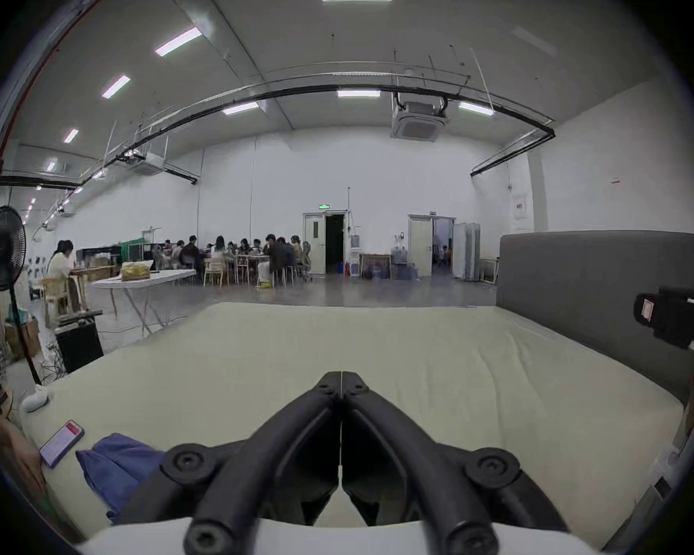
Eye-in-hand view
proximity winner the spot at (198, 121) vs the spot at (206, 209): spot at (198, 121)
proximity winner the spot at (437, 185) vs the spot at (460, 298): spot at (460, 298)
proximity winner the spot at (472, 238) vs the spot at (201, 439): spot at (201, 439)
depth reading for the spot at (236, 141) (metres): 6.74
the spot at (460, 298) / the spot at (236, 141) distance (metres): 9.03
